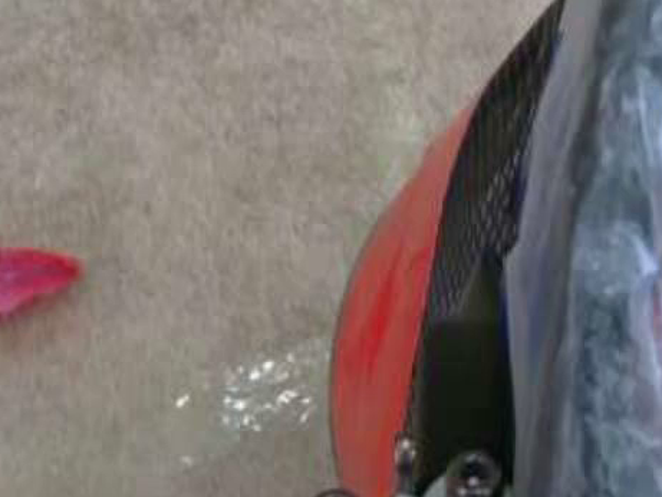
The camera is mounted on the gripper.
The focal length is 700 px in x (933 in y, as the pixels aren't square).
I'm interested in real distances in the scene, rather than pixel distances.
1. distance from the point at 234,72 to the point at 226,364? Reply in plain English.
The straight-line distance between the point at 234,72 and the point at 226,364 is 159 mm.
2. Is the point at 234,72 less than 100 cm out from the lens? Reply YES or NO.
YES.
